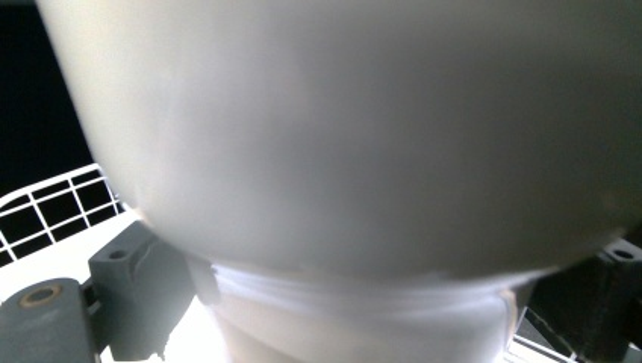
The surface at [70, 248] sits two hundred fifty-seven millimetres from the camera.
